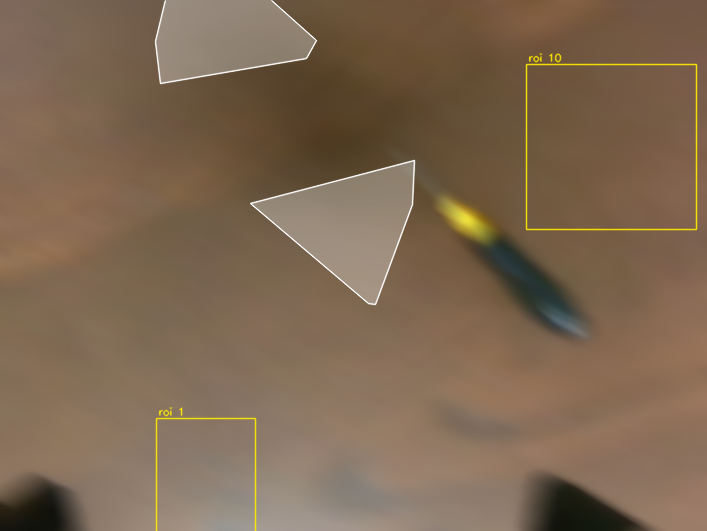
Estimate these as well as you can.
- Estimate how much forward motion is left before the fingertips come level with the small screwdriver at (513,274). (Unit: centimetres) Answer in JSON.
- {"result_cm": 24.2}
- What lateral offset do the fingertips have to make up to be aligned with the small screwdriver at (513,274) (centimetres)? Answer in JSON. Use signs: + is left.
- {"left_cm": -12.5}
